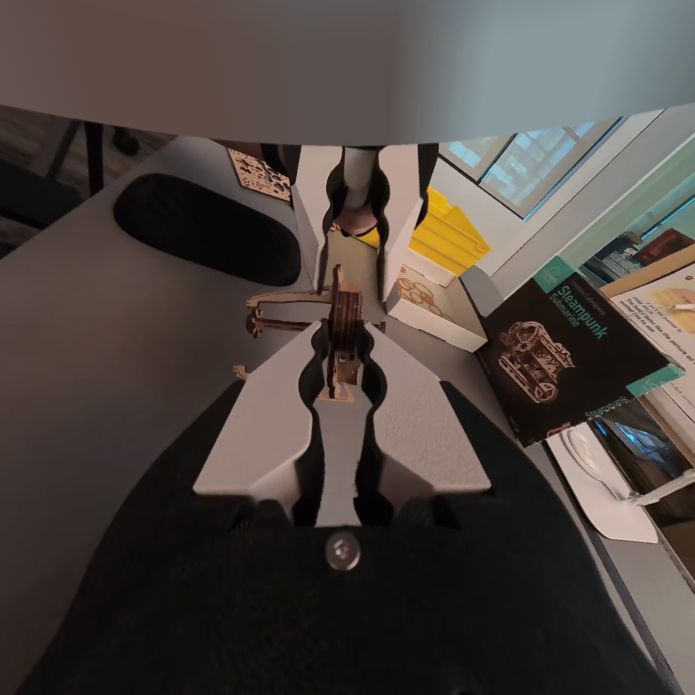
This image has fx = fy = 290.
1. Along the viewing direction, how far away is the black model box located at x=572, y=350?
~34.6 cm
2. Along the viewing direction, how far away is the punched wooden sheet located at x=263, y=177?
~48.4 cm
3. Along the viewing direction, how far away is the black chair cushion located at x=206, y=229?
~30.0 cm
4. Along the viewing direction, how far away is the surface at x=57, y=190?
~39.9 cm
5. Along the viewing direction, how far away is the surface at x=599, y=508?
~37.0 cm
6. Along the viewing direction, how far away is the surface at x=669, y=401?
~30.3 cm
